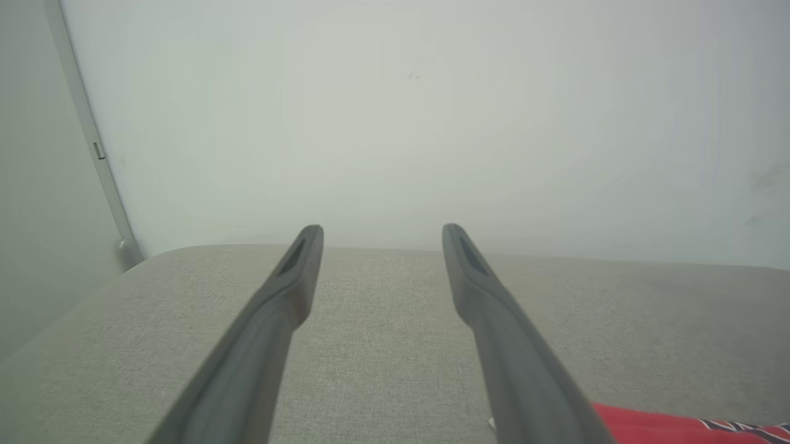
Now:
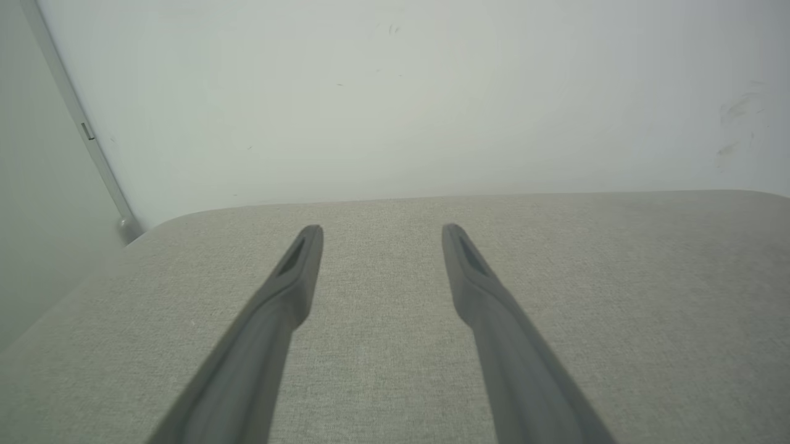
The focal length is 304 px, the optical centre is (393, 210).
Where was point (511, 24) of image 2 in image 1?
[532, 77]
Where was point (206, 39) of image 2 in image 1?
[224, 72]
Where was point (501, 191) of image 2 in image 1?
[513, 242]
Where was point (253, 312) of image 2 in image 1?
on the gripper
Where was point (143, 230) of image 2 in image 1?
[143, 257]
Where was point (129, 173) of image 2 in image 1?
[135, 194]
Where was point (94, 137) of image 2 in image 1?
[104, 157]
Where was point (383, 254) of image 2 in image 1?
[383, 320]
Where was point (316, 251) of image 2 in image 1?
on the gripper
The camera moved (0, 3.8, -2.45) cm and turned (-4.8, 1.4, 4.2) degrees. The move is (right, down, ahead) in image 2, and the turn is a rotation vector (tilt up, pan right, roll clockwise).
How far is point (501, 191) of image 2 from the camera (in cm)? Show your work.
In image 1: (513, 242)
Lens distortion: small
With the camera's turn undone = (513, 242) rotated by (4.8, -1.4, -4.2) degrees = (505, 208)
Parallax in y = 208 - 191 = 17 px
Pixels from centre = 208 - 210 = -2 px
Depth = (focal length * move down - pixels from centre * move ahead) / parallax = (304 * 3.8 - (-2) * (-2.45)) / 17 = (1155.2 - 4.9) / 17 = 1150.3 / 17 = 67.7 cm
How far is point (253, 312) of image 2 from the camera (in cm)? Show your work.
In image 1: it moves with the camera, so can't triangulate
Depth by eye ≈ 7.2 cm
